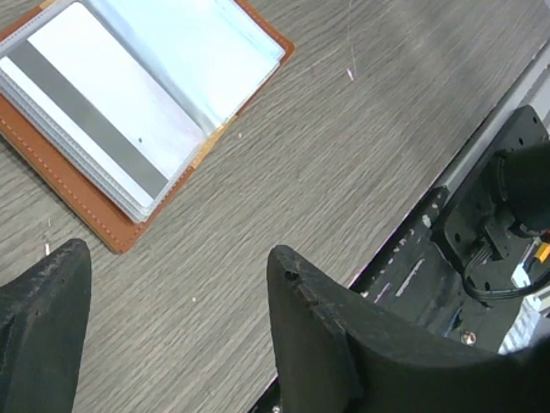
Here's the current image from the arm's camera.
* **the surface at 459,50 camera distance:** 457 mm
* **Distance (the surface at 459,50, the surface at 344,317):** 415 mm
* **the surface at 290,313 distance from the surface at 405,129:** 292 mm
* **viewer distance to the surface at 290,313:** 113 mm
* **the surface at 420,358 distance to camera:** 69 mm
* **larger camera distance the surface at 405,129 or the surface at 240,307:** the surface at 405,129
* **which farther the surface at 200,367 or the surface at 344,317:** the surface at 200,367
* **direct distance the surface at 200,367–the surface at 240,307:** 36 mm
